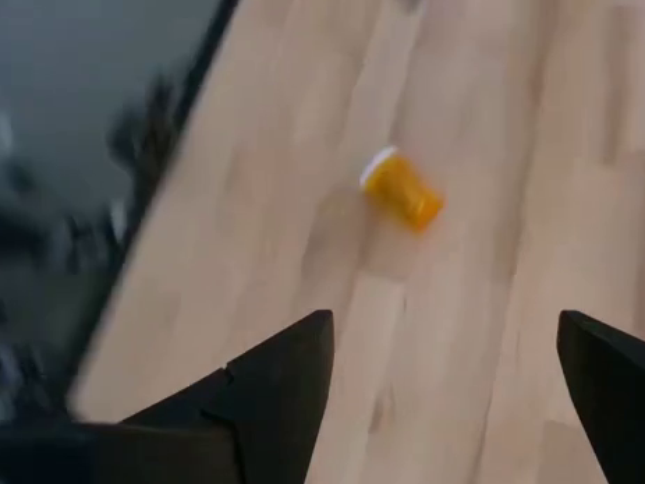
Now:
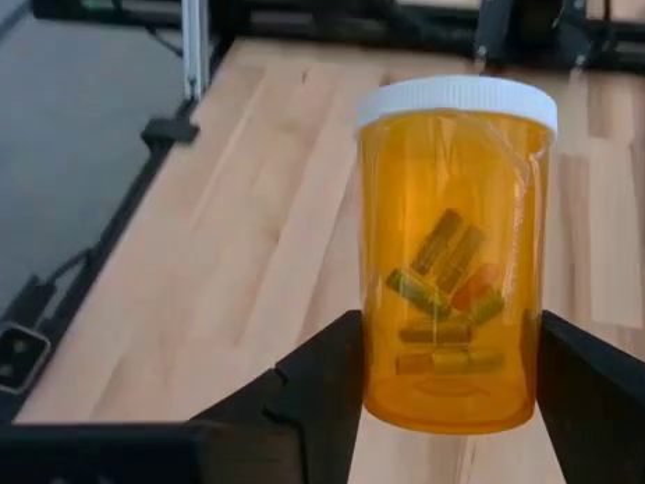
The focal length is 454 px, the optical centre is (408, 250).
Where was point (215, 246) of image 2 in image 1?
[307, 73]
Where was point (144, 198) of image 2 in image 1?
[235, 28]
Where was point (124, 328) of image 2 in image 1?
[238, 138]
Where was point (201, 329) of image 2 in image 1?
[305, 141]
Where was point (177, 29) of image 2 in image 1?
out of view
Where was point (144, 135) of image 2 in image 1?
out of view
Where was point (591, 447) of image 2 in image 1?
on the gripper
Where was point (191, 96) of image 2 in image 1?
out of view
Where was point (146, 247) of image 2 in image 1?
[246, 71]
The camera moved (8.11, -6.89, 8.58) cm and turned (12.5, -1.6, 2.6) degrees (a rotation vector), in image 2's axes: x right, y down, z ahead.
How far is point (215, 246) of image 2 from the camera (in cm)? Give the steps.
Match in image 1: (307, 73)
Lens distortion: small
Corrected for the turn = (307, 73) rotated by (-12.5, 1.6, -2.6) degrees = (320, 184)
Shift in x = 320 - 215 = 105 px
Pixels from centre = 320 - 408 = -88 px
Depth = (focal length × move right - pixels from centre × move ahead) / shift = (454 × 8.11 - (-88) × 8.58) / 105 = (3681.94 - (-755.04)) / 105 = 4436.98 / 105 = 42.3 cm
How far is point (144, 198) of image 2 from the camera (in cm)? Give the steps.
Match in image 1: (235, 28)
Lens distortion: small
Corrected for the turn = (235, 28) rotated by (-12.5, 1.6, -2.6) degrees = (255, 149)
Shift in x = 255 - 144 = 111 px
Pixels from centre = 255 - 408 = -153 px
Depth = (focal length × move right - pixels from centre × move ahead) / shift = (454 × 8.11 - (-153) × 8.58) / 111 = (3681.94 - (-1312.74)) / 111 = 4994.68 / 111 = 45.0 cm
